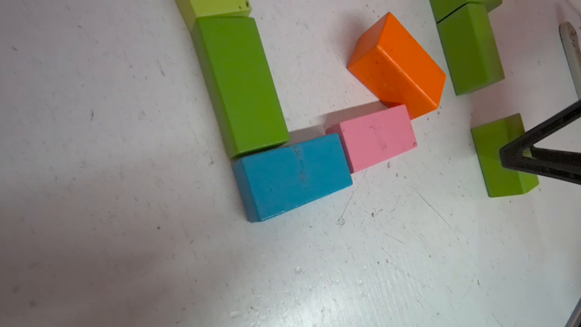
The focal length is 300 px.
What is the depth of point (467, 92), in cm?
26.1
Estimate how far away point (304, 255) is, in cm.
16.5
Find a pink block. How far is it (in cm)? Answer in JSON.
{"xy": [375, 136], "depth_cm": 18.4}
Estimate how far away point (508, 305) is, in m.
0.265
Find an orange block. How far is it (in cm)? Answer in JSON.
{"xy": [398, 65], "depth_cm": 18.4}
